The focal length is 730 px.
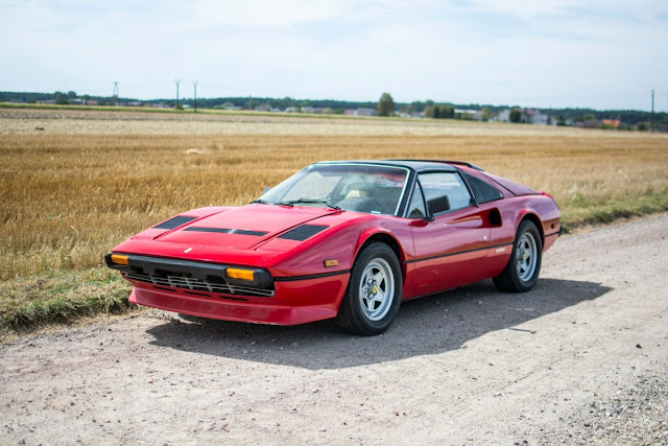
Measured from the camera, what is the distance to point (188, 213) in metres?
5.72

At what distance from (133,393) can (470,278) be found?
333 cm

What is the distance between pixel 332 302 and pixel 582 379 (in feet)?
5.33

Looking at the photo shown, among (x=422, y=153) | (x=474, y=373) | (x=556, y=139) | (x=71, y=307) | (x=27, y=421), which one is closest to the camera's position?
(x=27, y=421)

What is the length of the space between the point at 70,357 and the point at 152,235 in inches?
43.5

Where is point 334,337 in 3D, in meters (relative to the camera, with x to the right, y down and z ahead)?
(0.00, 0.80, 5.10)

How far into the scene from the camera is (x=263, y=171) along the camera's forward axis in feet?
56.5

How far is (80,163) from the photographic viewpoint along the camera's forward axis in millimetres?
17203

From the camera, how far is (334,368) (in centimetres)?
440

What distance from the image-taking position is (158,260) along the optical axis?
4.85m

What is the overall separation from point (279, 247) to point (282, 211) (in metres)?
0.86

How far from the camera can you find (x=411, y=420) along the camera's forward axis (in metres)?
3.60

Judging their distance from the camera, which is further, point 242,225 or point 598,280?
point 598,280

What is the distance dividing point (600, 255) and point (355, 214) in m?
4.72

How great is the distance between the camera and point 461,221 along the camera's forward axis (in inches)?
241

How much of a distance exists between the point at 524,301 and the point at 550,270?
167 cm

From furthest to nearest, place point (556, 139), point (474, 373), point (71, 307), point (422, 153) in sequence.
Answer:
point (556, 139) > point (422, 153) > point (71, 307) > point (474, 373)

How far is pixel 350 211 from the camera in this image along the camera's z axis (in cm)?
551

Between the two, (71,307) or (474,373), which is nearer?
(474,373)

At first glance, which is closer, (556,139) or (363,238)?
(363,238)

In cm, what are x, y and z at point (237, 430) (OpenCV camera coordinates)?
(-45, 97, 339)

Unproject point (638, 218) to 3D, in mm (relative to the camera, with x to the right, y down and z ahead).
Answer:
(5324, -73, 12742)

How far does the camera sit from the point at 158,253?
16.0 ft
